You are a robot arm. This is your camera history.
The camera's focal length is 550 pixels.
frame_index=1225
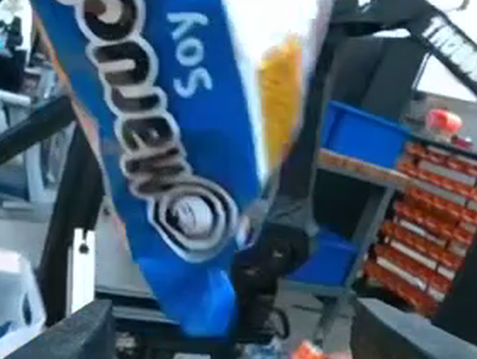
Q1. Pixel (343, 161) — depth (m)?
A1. 2.41

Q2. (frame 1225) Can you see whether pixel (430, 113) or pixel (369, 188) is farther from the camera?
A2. pixel (430, 113)

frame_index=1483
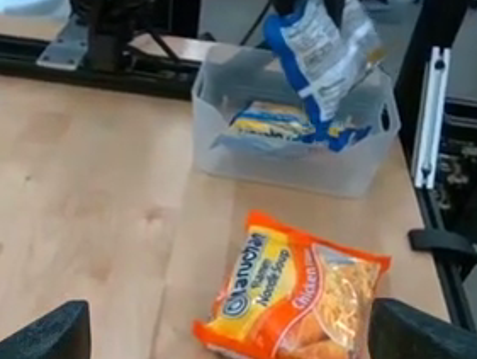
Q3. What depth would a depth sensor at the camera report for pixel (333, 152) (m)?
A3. 0.55

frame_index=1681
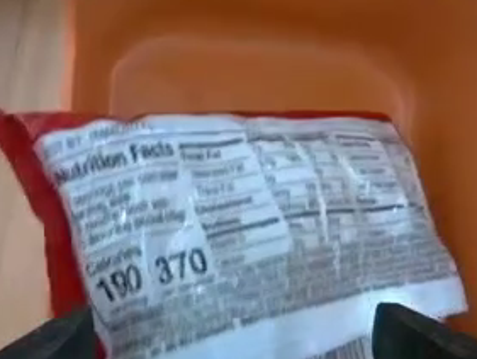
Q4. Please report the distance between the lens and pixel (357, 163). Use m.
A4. 0.16

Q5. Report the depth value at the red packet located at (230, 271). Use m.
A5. 0.12

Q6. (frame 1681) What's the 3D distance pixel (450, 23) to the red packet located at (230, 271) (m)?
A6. 0.11

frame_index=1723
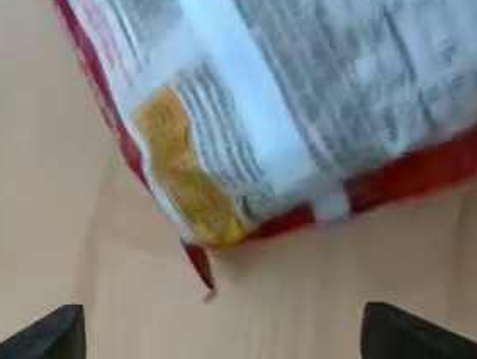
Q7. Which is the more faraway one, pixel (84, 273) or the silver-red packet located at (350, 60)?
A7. pixel (84, 273)

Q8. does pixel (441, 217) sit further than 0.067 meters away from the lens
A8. yes

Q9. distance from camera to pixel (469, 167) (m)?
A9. 0.11

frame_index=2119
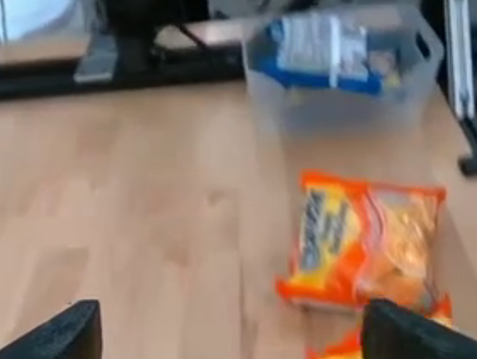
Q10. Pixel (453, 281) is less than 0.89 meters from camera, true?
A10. yes

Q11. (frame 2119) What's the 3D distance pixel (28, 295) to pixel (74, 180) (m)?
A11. 0.16

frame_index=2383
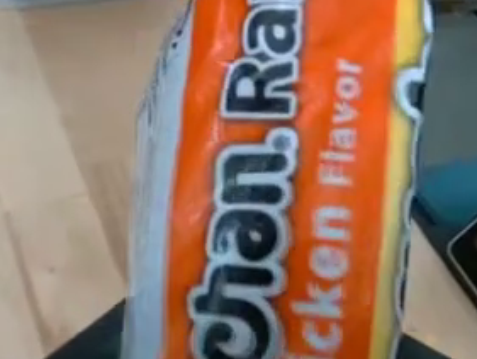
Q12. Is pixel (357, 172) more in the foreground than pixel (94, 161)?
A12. yes

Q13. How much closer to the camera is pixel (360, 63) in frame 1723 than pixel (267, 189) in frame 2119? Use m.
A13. 0.45

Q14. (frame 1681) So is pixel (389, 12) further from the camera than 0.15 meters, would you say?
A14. yes

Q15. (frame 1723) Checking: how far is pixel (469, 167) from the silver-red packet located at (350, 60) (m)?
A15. 0.03

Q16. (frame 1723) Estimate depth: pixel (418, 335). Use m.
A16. 0.09

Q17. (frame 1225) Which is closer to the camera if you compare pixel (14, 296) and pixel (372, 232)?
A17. pixel (14, 296)

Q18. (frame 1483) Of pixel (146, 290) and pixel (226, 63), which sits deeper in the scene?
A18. pixel (226, 63)

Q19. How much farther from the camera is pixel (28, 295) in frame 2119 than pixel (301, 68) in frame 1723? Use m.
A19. 0.36

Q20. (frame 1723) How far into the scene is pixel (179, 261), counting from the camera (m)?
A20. 0.16

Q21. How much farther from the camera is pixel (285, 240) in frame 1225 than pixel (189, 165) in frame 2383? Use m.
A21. 0.56

